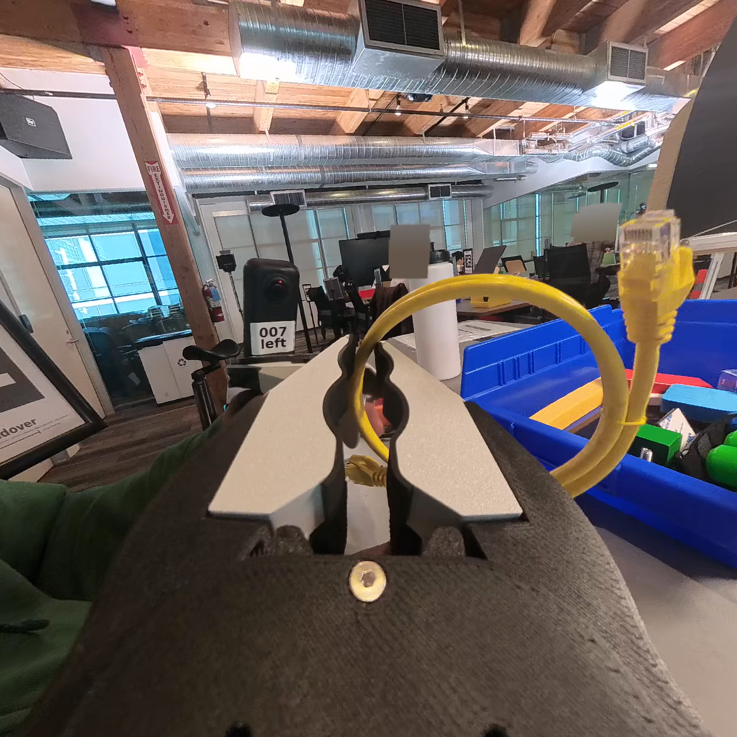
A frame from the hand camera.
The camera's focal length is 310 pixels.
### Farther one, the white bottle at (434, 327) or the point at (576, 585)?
The white bottle at (434, 327).

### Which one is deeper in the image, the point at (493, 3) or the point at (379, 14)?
The point at (493, 3).

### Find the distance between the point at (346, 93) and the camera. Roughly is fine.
Around 380cm.

